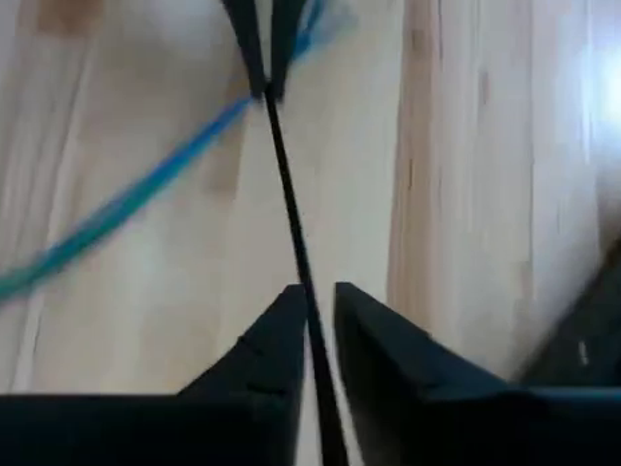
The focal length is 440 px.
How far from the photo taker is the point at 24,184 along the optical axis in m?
0.22

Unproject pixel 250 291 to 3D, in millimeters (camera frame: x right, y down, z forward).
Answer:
(-32, 31, 234)

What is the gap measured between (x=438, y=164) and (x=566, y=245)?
0.310 ft

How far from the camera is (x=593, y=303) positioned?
255 mm

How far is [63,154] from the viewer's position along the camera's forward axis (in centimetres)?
22.9

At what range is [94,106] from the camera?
0.24 m

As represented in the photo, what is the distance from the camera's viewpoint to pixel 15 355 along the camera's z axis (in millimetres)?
209

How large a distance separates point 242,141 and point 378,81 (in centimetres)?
9.2

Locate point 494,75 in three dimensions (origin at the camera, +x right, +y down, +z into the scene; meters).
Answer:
(0.118, -0.101, 0.282)

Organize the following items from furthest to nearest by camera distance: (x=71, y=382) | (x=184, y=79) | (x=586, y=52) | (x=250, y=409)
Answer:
(x=586, y=52)
(x=184, y=79)
(x=71, y=382)
(x=250, y=409)

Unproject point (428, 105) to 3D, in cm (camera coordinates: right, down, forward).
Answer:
(7.3, -7.9, 27.1)

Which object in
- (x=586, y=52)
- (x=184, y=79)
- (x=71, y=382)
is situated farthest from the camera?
(x=586, y=52)

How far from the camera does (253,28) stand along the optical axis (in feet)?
0.65

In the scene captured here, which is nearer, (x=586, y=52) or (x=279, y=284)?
(x=279, y=284)

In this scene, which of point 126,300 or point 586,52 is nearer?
point 126,300

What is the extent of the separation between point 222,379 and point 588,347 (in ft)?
0.77

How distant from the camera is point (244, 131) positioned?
0.814 feet

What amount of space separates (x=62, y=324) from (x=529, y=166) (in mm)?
283

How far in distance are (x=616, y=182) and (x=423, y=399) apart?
0.971 feet

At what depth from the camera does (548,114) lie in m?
0.28

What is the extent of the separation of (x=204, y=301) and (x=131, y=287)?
0.125 feet

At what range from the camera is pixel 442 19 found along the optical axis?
0.28 meters
